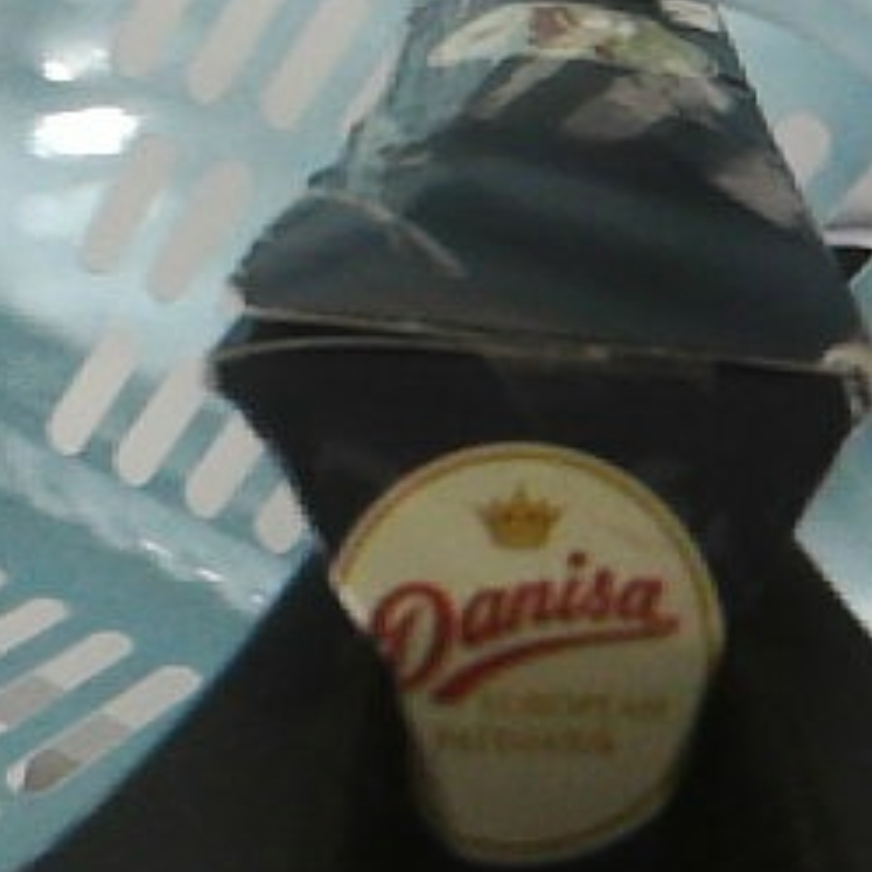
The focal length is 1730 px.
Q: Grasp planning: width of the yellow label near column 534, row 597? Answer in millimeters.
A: Roughly 18 millimeters.
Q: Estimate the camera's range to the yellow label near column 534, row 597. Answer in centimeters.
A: Roughly 9.5 centimeters.
